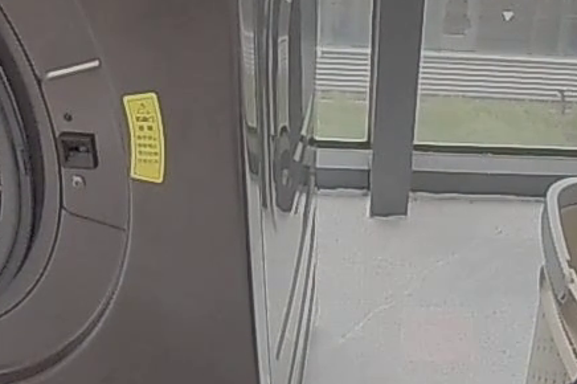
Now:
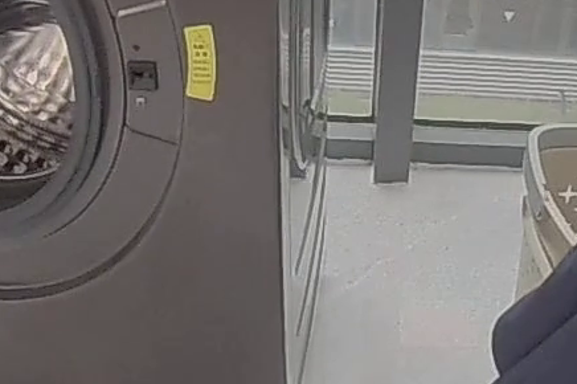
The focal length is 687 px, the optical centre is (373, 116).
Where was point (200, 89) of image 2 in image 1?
[146, 168]
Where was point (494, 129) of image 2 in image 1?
[499, 155]
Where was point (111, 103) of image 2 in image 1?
[45, 182]
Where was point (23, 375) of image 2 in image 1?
out of view
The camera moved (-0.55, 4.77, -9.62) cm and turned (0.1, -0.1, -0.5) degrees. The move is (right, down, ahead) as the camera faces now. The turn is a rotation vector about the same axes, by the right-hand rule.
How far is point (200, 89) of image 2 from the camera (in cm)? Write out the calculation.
Same point in image 1: (146, 168)
Lens distortion: too large to triangulate
Depth by eye: about 47.0 cm
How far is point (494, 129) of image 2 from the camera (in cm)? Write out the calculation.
Same point in image 1: (499, 155)
Lens distortion: small
With the camera's turn undone = (499, 155) rotated by (-0.1, 0.1, 0.5) degrees = (500, 157)
Disparity in y = 157 - 129 = 28 px
Pixels from centre = 157 - 116 = 41 px
Depth = (focal length * move down - pixels from centre * move ahead) / disparity = (687 * 4.77 - 41 * (-9.62)) / 28 = (3276.99 - (-394.42)) / 28 = 3671.41 / 28 = 131.1 cm
